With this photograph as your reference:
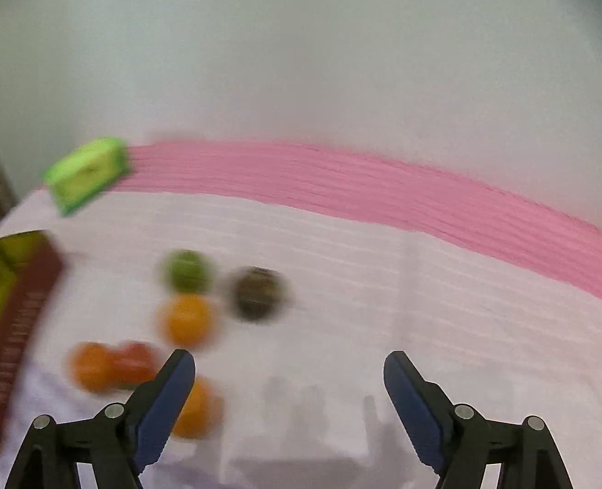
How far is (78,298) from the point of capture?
0.20 metres

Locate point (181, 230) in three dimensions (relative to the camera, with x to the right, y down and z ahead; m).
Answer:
(-0.120, -0.016, 0.268)

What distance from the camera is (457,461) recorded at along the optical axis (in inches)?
1.78

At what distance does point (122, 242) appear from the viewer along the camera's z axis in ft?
0.84

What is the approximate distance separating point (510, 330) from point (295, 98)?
0.37 metres

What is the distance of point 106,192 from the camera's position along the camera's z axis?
34.2 centimetres

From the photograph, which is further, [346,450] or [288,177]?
[288,177]

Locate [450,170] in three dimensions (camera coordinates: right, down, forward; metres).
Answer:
(0.216, -0.112, 0.359)

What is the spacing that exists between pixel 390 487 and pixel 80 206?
473mm

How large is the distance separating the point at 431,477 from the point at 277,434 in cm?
10.0

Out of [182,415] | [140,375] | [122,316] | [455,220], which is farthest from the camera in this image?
[455,220]

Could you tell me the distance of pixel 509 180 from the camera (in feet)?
1.08

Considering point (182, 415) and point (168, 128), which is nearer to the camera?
point (182, 415)

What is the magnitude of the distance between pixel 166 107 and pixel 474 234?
491 millimetres

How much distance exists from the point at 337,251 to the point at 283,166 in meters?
0.17

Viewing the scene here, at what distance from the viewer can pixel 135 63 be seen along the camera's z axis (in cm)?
34.6

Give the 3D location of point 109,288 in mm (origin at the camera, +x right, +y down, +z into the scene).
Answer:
(-174, 36, 211)

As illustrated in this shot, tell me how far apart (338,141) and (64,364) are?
41.4 cm

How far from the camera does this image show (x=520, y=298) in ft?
0.69

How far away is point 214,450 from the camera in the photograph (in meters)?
0.12

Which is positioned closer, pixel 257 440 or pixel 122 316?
pixel 257 440

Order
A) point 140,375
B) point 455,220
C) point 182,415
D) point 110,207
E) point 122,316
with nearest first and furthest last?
1. point 182,415
2. point 140,375
3. point 122,316
4. point 455,220
5. point 110,207

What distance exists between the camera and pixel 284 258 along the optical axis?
0.24 metres
